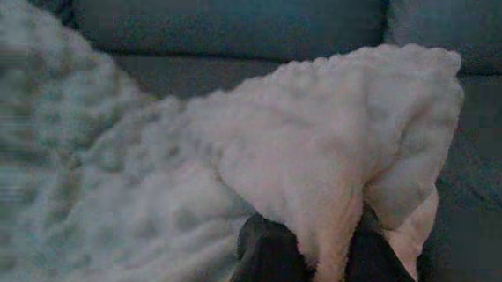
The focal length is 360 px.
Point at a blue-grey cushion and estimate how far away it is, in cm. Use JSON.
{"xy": [269, 22], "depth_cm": 54.3}
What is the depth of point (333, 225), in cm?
7.1
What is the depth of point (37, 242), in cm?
11.9
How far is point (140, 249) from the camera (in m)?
0.11
